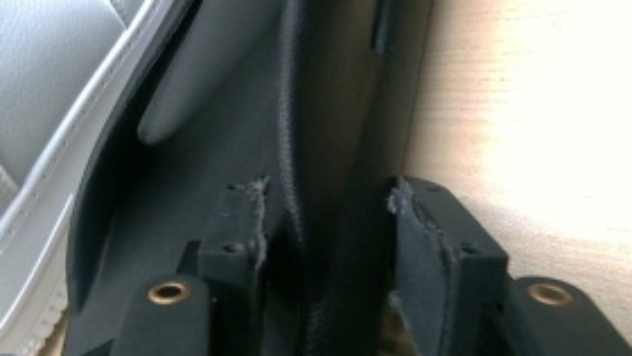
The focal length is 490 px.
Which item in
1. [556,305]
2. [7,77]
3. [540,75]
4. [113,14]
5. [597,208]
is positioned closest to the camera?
[556,305]

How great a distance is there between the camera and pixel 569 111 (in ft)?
0.374

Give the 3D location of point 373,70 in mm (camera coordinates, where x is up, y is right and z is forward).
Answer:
(22, 12, 102)

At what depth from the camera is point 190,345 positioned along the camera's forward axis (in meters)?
0.058

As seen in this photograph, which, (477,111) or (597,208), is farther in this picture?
(477,111)

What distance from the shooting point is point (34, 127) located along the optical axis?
0.552 feet

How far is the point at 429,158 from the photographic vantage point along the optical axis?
128 mm

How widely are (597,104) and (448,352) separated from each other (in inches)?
2.78

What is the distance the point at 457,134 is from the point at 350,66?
4.4 cm

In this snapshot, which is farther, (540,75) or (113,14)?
(113,14)

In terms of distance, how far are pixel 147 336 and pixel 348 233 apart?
0.138ft

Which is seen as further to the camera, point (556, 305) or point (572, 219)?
point (572, 219)

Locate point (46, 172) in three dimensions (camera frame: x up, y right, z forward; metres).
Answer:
(0.002, -0.097, 0.170)

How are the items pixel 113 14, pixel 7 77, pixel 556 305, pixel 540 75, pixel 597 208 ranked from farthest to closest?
pixel 113 14
pixel 7 77
pixel 540 75
pixel 597 208
pixel 556 305

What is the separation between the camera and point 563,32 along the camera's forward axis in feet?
0.411

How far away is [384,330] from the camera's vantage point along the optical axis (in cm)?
9.5

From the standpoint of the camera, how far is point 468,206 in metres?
0.116

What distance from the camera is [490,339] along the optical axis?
0.070 metres

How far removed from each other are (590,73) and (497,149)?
0.087ft

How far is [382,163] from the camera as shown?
0.099 meters

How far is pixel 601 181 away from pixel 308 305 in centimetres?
6.6

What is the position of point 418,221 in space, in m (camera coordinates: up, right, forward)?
(-0.007, 0.017, 0.082)

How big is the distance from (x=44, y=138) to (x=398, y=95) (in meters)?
0.131
